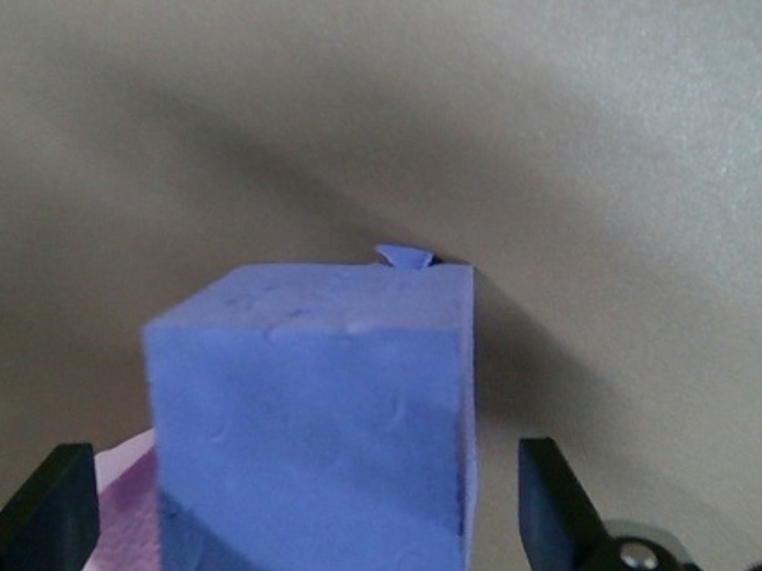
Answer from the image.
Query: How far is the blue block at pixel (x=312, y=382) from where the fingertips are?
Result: ~47 mm
